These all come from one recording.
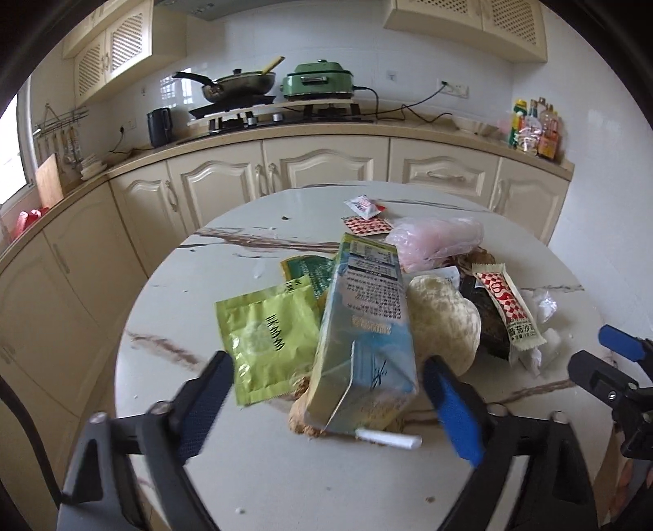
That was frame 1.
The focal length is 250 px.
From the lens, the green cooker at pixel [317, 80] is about 22 in away.
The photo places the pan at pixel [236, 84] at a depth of 25 in.
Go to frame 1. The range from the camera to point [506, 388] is 6 in.
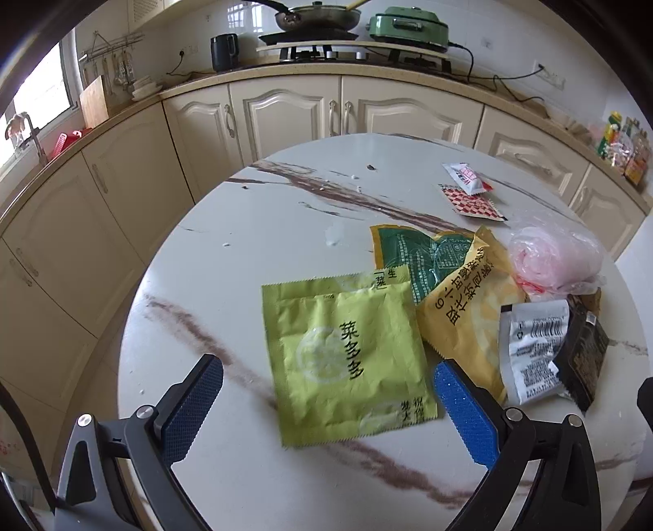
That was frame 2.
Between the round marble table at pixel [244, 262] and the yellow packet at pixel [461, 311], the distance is 6 in.
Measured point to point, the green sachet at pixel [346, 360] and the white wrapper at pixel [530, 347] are 4 in apart.
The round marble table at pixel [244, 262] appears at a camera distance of 7 in.
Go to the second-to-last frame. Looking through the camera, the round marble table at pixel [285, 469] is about 5 in away.
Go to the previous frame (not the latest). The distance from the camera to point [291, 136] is 24 in.
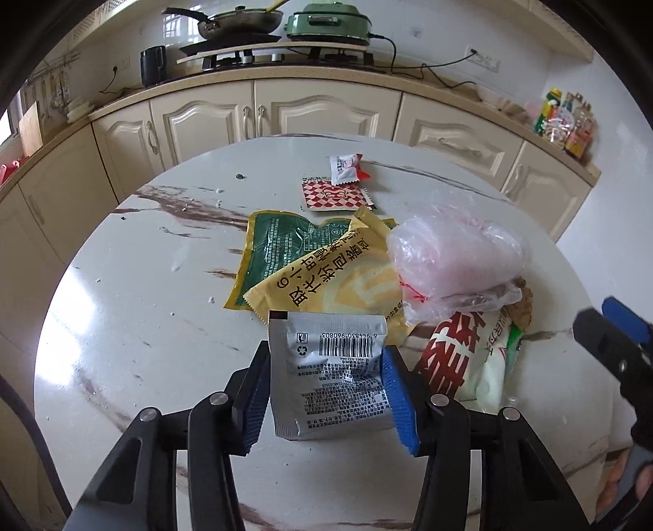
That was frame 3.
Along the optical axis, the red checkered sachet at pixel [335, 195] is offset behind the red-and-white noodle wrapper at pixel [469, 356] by 4 in.
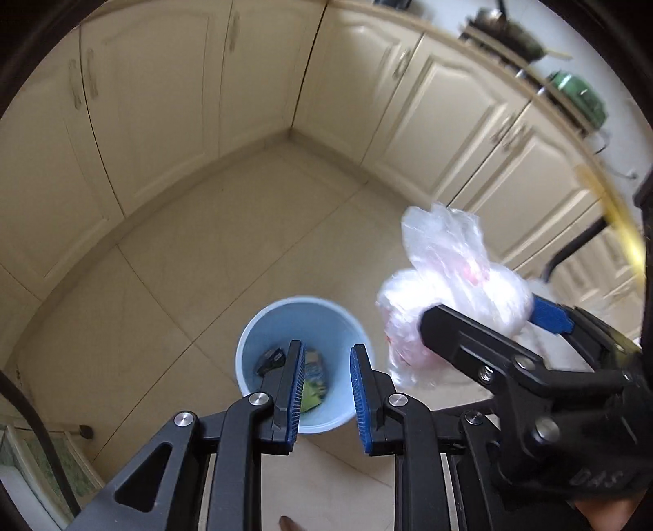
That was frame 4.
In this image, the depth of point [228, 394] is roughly 22 in.
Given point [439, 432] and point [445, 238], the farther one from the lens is point [445, 238].
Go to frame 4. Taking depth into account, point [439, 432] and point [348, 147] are 46 in apart.
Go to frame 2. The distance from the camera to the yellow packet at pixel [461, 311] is 5 in.
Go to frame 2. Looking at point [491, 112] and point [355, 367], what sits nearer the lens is point [355, 367].
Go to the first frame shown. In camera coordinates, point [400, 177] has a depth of 26 in.
